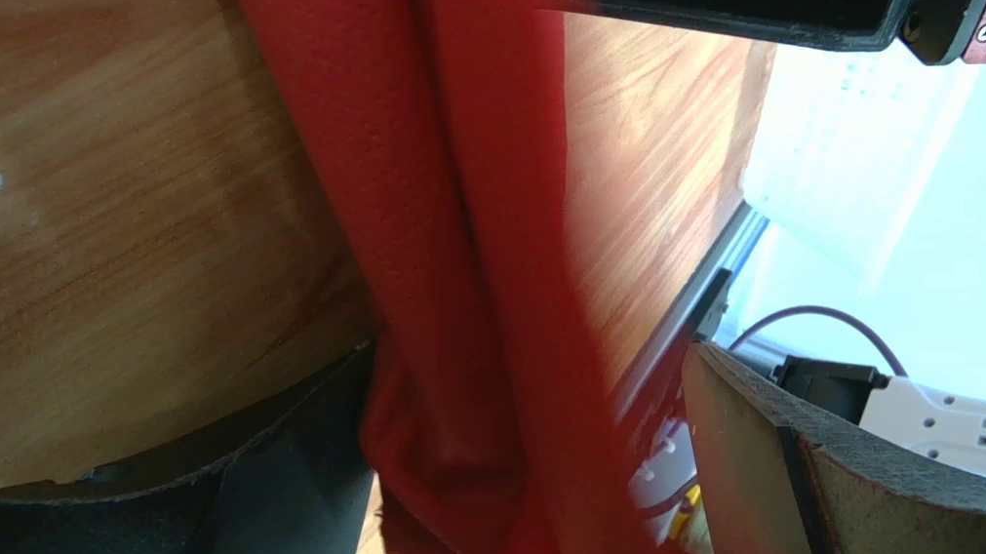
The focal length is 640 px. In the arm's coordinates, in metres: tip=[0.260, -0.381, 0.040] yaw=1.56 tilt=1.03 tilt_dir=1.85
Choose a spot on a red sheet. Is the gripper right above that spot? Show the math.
Red sheet: pixel (409, 38)
Where the gripper would land: (425, 307)
Offset right in the picture ≈ -0.025 m
Offset up in the picture ≈ 0.078 m
Picture right, in the arm's axes = (cos(yaw), sin(yaw)) = (cos(1.56), sin(1.56)) = (0.011, 1.000)
Picture up, in the arm's axes = (-sin(yaw), cos(yaw)) = (-1.000, 0.011)
Move = offset right * picture right + offset up * picture up = -0.025 * (0.011, 1.000) + 0.078 * (-1.000, 0.011) = (-0.078, -0.024) m
Target = tip + move = (0.260, -0.381) + (-0.078, -0.024) = (0.182, -0.405) m
Distance to move = sqrt((-0.078)^2 + (-0.024)^2) = 0.082 m
Lined up (within 0.02 m)? 0.082 >= 0.02, so no
